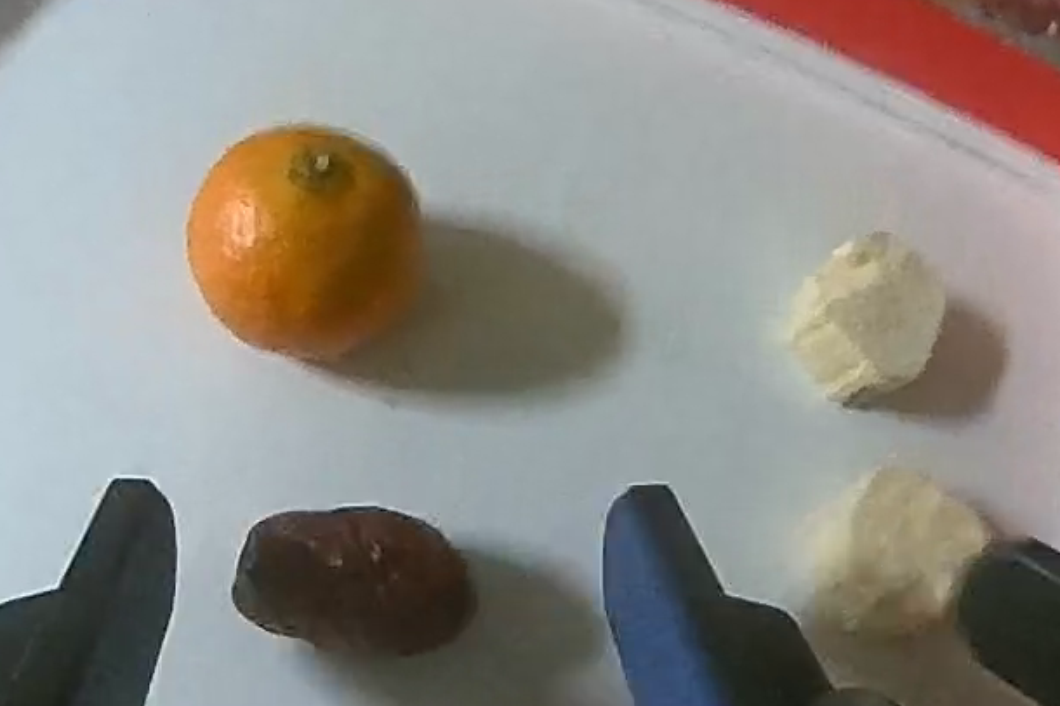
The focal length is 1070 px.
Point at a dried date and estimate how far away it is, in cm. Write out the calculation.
Location: (357, 579)
Opposite edges: (343, 654), (373, 506)
Size in pixels = sqrt((373 - 343)^2 + (654 - 506)^2) = 151 px
Real size ≈ 1.9 cm
Distance = focal length * real size / size in pixels = 1070 * 1.9 / 151 = 13.5 cm
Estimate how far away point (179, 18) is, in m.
0.197
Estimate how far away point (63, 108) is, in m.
0.182
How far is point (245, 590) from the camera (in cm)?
12.8
